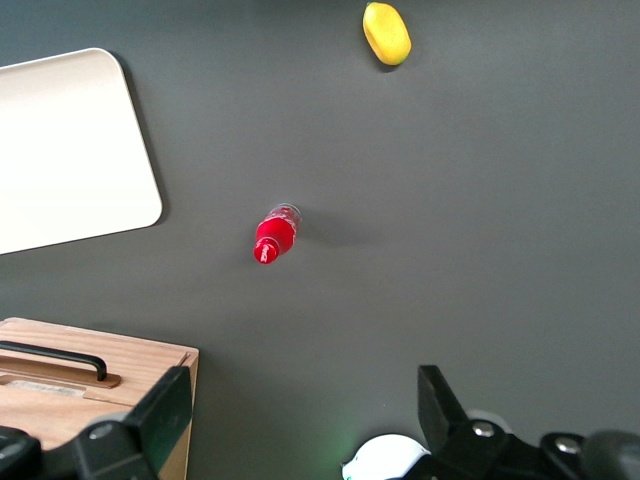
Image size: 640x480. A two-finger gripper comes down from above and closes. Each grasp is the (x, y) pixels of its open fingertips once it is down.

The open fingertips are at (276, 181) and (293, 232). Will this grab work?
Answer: No

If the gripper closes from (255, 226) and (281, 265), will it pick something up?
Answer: Yes

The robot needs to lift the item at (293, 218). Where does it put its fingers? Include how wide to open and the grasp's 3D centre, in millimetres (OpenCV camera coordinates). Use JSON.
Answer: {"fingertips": [[263, 214], [284, 272]], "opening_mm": 79, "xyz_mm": [-63, 4, 489]}

